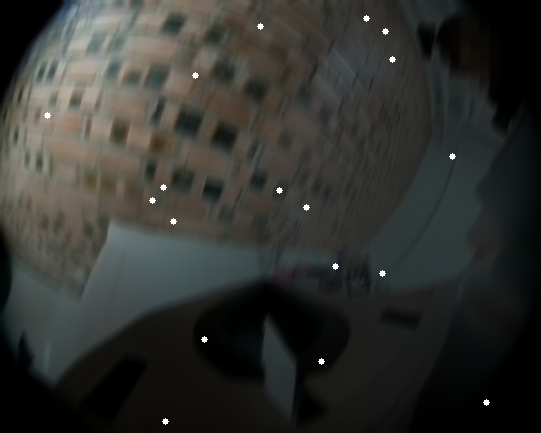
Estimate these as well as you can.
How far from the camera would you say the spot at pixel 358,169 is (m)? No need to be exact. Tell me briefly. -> It's about 0.45 m away.
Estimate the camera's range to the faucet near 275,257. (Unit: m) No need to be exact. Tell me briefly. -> Roughly 0.43 m from the viewpoint.
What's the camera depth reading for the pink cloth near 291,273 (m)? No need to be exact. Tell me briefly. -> Around 0.33 m.
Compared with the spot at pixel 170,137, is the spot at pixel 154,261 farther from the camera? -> yes
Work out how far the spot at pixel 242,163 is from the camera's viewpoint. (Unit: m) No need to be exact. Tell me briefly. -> I'd estimate 0.28 m.
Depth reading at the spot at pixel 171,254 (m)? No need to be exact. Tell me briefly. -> The camera is 0.29 m from the spot at pixel 171,254.
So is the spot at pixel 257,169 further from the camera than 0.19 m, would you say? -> yes
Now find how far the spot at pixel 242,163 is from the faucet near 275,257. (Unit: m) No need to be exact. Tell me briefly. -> Looks like 0.32 m.
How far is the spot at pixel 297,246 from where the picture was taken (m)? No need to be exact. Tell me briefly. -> 0.59 m, roughly.
